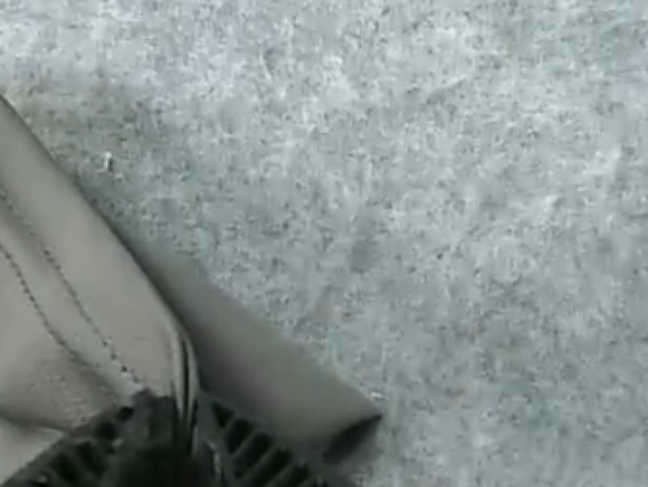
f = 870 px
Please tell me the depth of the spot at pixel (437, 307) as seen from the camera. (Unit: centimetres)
I'd say 18.1 centimetres.

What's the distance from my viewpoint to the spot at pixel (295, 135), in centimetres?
Approximately 18.8 centimetres.

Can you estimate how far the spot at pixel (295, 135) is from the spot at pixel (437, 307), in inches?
Roughly 1.9 inches.

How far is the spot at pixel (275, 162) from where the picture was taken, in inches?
Somewhere near 7.4 inches.

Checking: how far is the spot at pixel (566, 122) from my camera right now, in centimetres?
Roughly 18.4 centimetres.

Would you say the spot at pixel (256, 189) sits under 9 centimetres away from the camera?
no

